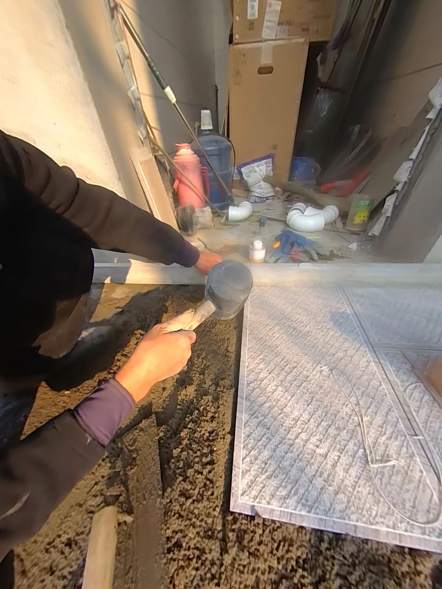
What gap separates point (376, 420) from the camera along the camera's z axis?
34.8 centimetres

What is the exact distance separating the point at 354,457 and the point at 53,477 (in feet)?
1.340

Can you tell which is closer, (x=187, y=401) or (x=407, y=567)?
(x=407, y=567)

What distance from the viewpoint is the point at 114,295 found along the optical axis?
0.768m

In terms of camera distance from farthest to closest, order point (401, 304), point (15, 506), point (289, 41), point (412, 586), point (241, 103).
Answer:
1. point (241, 103)
2. point (289, 41)
3. point (401, 304)
4. point (412, 586)
5. point (15, 506)

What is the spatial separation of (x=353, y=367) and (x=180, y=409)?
378 millimetres

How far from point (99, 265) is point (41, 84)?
0.454 m

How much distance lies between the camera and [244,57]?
102.9 cm

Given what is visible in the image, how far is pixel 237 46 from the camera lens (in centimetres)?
103.9

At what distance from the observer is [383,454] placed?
0.313m

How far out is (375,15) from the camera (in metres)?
1.148

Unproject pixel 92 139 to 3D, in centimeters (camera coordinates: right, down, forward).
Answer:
(-33.8, -40.9, 52.1)

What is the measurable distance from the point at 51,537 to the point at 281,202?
61.65 inches

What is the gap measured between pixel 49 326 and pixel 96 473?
0.300m

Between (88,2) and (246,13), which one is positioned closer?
(88,2)

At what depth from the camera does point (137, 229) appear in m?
0.395

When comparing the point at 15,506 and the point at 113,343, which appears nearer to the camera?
the point at 15,506

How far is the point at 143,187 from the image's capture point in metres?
0.676

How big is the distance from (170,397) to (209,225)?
31.72 inches

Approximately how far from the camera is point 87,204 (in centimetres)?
30.4

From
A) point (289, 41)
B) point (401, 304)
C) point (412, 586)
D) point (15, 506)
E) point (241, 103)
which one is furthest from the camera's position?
point (241, 103)

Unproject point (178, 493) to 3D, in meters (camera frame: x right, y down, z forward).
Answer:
(-0.065, 0.303, 0.302)

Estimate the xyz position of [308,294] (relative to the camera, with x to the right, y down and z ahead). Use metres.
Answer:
(0.266, 0.000, 0.604)
